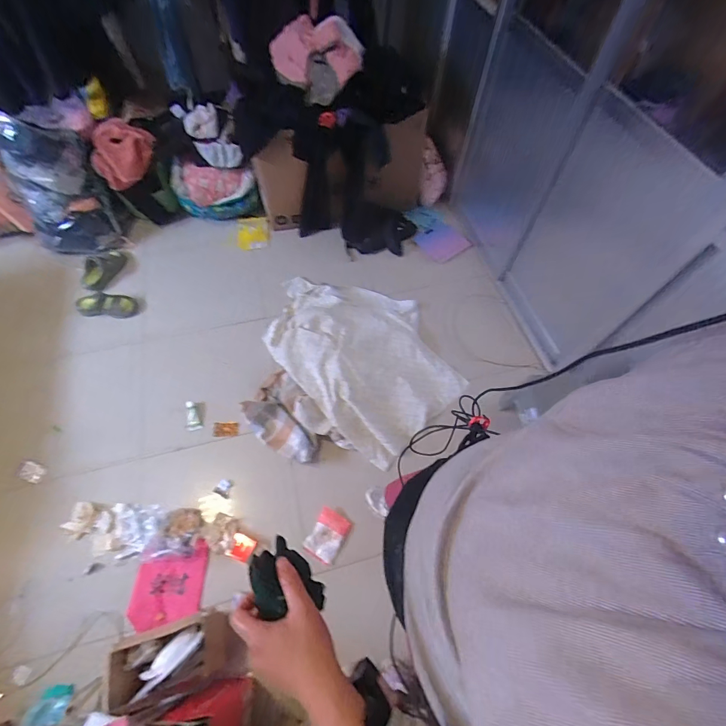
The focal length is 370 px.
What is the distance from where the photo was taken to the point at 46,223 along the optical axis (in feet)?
6.185

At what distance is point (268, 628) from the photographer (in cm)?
37.7

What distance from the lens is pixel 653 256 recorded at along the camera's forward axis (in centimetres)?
129.9

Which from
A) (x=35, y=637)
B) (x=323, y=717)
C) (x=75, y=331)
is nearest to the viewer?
(x=323, y=717)

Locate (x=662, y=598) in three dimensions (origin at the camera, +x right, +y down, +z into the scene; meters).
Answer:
(0.139, 0.109, 0.171)

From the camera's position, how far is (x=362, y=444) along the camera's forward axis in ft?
5.105

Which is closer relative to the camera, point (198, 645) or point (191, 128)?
point (198, 645)

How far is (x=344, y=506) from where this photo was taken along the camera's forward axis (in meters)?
1.470

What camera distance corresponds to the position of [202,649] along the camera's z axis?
1104mm

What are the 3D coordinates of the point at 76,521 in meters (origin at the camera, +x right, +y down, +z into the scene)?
(-1.076, 0.593, 1.377)

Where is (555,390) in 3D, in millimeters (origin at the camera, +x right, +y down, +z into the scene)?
(767, 108, 1460)

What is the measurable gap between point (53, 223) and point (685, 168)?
264.1 centimetres

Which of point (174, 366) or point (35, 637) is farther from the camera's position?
point (174, 366)

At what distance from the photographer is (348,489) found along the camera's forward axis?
150.9 cm

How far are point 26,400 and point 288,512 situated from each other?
1.315m

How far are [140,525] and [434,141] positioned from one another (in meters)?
2.453

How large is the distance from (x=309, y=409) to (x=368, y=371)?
12.98 inches

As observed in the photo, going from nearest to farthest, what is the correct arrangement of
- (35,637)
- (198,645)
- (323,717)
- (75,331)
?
(323,717) → (198,645) → (35,637) → (75,331)

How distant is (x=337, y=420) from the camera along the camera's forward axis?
1.544 meters

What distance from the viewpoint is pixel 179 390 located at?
187.0 centimetres

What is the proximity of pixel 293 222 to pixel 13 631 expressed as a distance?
7.139ft

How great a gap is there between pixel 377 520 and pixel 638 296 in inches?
52.53

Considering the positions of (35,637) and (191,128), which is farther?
(191,128)
